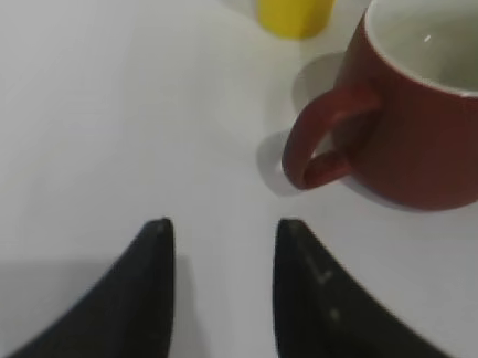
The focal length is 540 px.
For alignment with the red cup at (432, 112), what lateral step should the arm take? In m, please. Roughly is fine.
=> 0.08 m right.
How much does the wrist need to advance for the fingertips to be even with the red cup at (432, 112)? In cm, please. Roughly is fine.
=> 10 cm.
